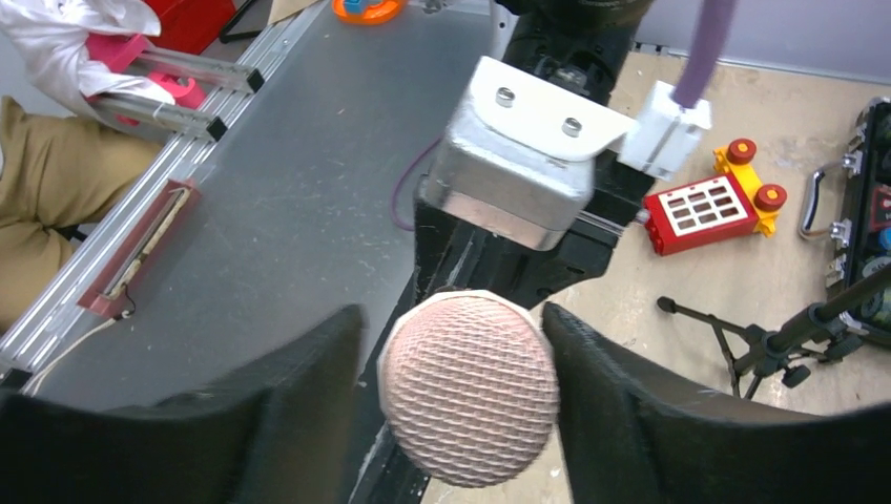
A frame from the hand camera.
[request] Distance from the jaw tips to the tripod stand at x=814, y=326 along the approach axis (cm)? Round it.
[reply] About 9 centimetres.
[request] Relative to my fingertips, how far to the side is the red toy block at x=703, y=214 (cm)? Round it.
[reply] Right by 27 centimetres.
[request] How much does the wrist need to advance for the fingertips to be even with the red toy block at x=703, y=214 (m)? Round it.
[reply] About 0.28 metres.
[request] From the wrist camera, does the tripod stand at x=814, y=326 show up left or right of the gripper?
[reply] Right.
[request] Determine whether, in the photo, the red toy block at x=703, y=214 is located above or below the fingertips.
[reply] Above.
